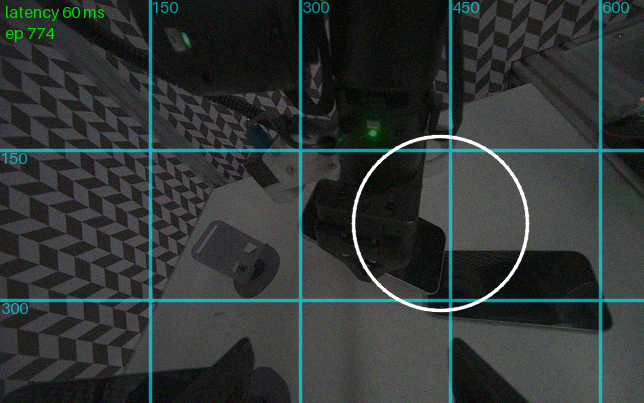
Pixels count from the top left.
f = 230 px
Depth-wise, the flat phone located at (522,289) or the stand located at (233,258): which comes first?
The flat phone.
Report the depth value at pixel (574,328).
Approx. 0.191 metres.
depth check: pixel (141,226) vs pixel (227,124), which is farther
Pixel (227,124).
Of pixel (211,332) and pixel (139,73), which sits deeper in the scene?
Pixel (139,73).
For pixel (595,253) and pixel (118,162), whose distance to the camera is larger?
Pixel (118,162).
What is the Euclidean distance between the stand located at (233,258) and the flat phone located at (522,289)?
Approx. 0.335 metres.
